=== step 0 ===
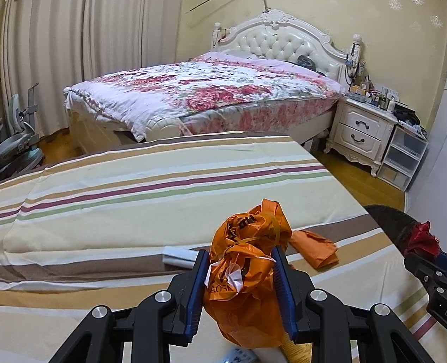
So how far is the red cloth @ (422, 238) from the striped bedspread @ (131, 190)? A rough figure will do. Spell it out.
thirty-six centimetres
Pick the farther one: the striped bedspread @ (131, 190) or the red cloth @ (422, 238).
the striped bedspread
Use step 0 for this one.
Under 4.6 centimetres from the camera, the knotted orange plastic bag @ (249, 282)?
no
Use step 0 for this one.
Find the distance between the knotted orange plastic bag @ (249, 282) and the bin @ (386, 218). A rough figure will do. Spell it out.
forty-seven centimetres
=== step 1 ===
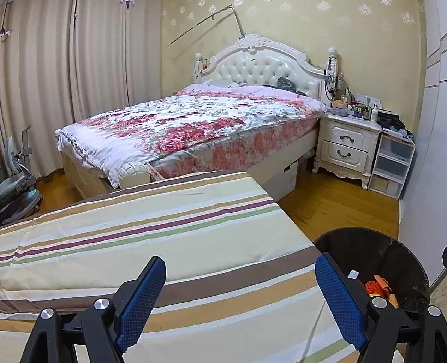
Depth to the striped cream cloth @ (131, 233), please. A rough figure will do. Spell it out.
thirty-three centimetres
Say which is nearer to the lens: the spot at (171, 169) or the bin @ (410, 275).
the bin @ (410, 275)
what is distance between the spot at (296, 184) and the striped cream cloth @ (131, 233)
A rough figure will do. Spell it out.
one hundred fifty-five centimetres
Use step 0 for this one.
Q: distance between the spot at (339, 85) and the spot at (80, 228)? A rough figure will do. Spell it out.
one hundred eighty-six centimetres
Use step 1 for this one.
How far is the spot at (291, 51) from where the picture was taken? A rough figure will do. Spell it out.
one hundred eighty-seven centimetres
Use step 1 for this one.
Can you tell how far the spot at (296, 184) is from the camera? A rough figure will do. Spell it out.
one hundred sixty-eight centimetres
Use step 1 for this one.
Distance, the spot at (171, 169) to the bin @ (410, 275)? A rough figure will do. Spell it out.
seventy-two centimetres
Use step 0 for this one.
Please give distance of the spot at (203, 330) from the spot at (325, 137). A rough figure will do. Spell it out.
one hundred ninety centimetres
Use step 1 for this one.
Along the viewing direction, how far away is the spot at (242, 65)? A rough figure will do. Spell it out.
two hundred twenty-nine centimetres
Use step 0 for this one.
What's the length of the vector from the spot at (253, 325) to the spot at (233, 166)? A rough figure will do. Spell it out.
twenty-seven centimetres
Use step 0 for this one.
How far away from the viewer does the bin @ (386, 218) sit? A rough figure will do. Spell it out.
thirty-nine centimetres
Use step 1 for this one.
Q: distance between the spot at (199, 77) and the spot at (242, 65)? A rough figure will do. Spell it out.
seventy-six centimetres
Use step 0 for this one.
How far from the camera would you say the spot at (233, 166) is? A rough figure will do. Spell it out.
thirty-four centimetres
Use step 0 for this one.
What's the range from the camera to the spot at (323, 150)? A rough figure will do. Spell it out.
one hundred eighty-one centimetres
